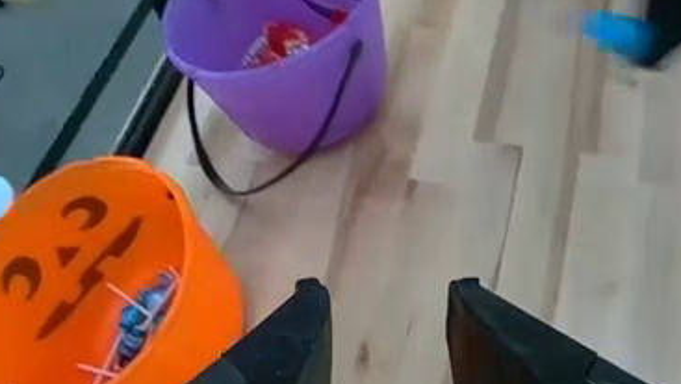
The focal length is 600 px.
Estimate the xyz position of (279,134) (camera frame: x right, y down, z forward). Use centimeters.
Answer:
(-5.1, -4.8, 50.6)

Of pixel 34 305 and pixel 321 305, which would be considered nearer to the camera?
pixel 321 305

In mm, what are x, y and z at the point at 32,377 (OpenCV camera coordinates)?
(-216, 130, 415)

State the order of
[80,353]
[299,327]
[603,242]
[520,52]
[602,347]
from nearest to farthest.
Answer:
[299,327] → [602,347] → [603,242] → [80,353] → [520,52]

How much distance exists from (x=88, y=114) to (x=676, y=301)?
1.88 m

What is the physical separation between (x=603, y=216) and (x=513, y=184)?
72 mm

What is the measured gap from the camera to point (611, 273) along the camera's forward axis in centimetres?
42.7

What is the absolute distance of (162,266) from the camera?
50.9 centimetres

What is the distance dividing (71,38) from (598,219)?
2.15m

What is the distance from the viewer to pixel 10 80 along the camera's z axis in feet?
6.97

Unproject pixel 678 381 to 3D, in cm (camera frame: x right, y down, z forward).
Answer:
(21.6, 12.1, 38.1)

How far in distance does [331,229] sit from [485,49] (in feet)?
0.74

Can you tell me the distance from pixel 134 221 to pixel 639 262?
1.254 feet

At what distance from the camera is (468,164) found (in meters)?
0.50

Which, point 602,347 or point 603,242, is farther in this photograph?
point 603,242

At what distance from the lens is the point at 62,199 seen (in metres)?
0.44

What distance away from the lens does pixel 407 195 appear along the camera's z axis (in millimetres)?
503

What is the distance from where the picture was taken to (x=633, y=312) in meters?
0.41

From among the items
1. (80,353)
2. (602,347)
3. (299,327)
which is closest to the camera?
(299,327)

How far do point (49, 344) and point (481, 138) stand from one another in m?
0.38

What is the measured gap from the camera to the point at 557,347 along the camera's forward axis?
0.08 metres

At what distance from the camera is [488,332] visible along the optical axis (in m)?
0.08

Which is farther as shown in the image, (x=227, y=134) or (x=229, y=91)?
(x=227, y=134)
